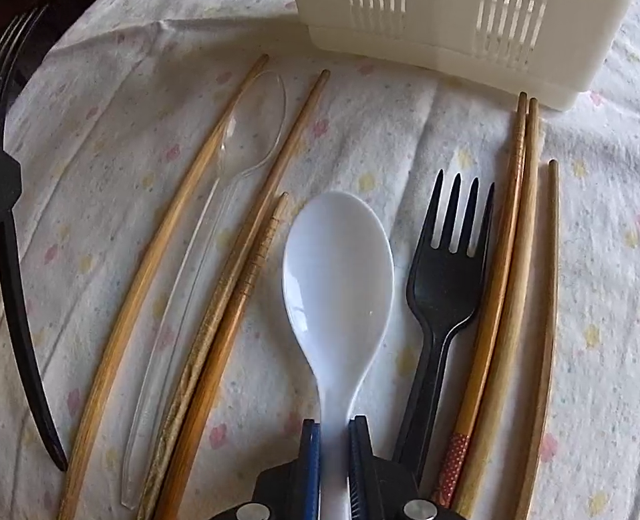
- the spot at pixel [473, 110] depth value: 0.162 meters
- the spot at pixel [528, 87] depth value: 0.155 meters
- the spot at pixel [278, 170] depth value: 0.164 meters
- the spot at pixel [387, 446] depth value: 0.121 meters
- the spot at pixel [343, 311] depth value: 0.126 meters
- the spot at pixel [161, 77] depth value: 0.206 meters
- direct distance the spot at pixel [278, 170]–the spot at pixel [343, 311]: 0.069 meters
